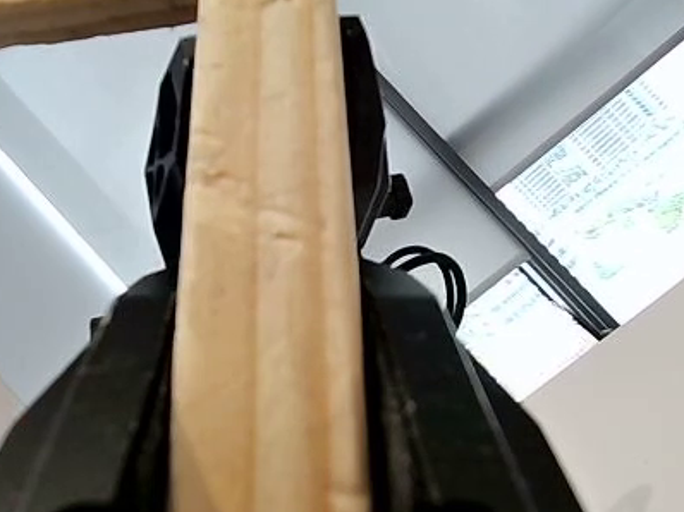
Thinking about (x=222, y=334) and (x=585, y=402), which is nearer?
(x=222, y=334)

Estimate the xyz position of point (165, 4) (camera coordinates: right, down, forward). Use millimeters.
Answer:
(-39, -56, 111)

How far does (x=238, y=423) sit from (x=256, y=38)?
0.06m

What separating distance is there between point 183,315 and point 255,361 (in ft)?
0.04

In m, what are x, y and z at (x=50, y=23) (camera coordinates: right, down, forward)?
(-0.064, -0.052, 0.107)

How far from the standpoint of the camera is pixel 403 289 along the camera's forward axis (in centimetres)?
7.3

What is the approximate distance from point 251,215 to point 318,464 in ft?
0.11

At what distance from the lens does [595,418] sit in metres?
0.49

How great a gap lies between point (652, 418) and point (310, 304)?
1.515 feet

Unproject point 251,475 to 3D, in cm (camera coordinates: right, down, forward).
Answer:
(-1.1, 2.7, 6.4)

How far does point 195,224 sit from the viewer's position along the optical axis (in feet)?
0.22

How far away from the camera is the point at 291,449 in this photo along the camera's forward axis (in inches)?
2.53

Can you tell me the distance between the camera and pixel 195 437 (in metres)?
0.06

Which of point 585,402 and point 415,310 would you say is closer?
point 415,310

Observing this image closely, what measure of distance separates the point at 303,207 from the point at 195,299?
1.9 centimetres

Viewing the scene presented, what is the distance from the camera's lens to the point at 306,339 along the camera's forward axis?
65 millimetres

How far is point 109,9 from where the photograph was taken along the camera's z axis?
10.9cm

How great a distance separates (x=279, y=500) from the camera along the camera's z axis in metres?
0.06

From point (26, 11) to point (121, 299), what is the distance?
3.12 inches

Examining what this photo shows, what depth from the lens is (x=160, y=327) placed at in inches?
2.54
